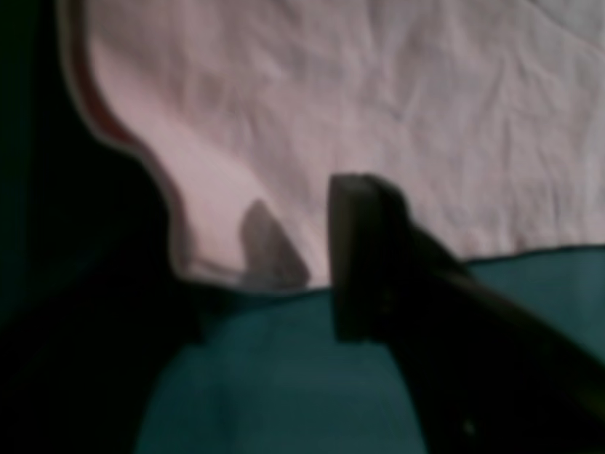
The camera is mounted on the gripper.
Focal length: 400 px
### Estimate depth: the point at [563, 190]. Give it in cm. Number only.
21.6

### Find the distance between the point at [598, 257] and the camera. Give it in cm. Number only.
23.7

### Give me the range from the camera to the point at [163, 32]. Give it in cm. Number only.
10.3

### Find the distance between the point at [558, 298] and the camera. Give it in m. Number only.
0.214

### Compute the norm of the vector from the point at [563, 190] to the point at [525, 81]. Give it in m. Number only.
0.063

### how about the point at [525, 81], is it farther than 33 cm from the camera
no

